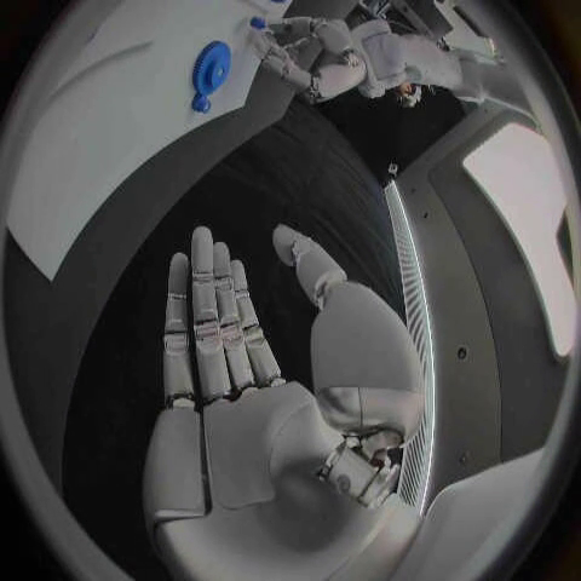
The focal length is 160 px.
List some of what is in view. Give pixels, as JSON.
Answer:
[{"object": "board", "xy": [98, 147]}, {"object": "gear", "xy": [208, 62]}]

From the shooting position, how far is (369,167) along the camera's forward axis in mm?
2148

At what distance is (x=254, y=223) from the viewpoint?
0.725 meters

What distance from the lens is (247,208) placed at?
0.724m

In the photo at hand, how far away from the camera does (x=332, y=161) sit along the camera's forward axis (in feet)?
4.500

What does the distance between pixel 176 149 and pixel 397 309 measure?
1.650 metres

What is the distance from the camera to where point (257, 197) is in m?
0.771

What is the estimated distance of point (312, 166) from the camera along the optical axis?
113.9 cm

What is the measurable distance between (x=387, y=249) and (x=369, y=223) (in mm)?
334

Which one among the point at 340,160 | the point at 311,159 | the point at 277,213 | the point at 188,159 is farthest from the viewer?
the point at 340,160

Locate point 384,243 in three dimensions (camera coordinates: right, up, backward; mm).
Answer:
(1008, 385, -1500)

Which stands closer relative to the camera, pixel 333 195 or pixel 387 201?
pixel 333 195

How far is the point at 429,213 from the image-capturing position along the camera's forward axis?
1.433m

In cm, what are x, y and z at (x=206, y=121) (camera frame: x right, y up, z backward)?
(-13.1, 21.7, -18.8)

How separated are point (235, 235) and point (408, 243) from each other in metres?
1.987

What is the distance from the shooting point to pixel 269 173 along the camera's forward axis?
0.866 m

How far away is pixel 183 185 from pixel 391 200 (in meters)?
2.763

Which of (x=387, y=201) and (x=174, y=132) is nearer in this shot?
(x=174, y=132)
